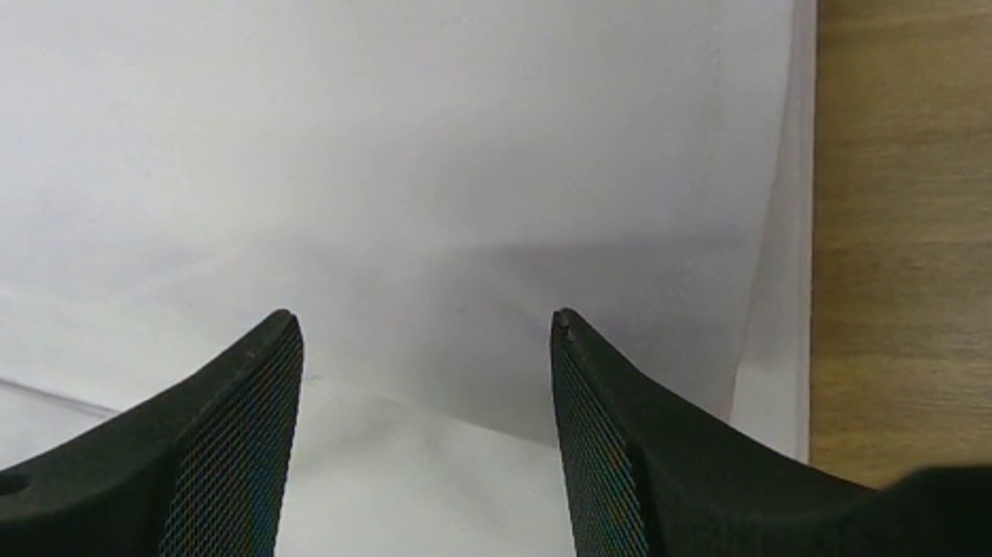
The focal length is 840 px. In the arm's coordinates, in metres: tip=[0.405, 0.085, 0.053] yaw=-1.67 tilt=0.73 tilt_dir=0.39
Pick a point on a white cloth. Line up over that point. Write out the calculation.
White cloth: pixel (422, 130)
Going straight down, the gripper lands at: (476, 283)
Error right in the picture ≈ -0.014 m
Error up in the picture ≈ 0.031 m
Picture right, in the arm's axes = (cos(yaw), sin(yaw)) = (cos(-1.67), sin(-1.67)) = (-0.099, -0.995)
Picture up, in the arm's axes = (-sin(yaw), cos(yaw)) = (0.995, -0.099)
Move = error right · picture right + error up · picture up = -0.014 · (-0.099, -0.995) + 0.031 · (0.995, -0.099) = (0.032, 0.011) m
New position = tip + move = (0.405, 0.085) + (0.032, 0.011) = (0.437, 0.096) m
Distance to move = √(0.032² + 0.011²) = 0.034 m
Lined up before the move (within 0.02 m)? 0.034 ≥ 0.02, so no
